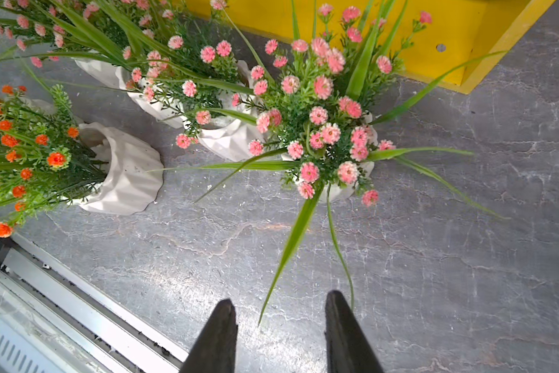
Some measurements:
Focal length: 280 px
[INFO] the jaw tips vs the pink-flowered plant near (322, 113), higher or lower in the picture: lower
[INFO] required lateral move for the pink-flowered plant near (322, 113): right
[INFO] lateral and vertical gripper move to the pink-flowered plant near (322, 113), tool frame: right by 2.7 centimetres, then up by 3.8 centimetres
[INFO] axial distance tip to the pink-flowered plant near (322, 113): 9.7 centimetres
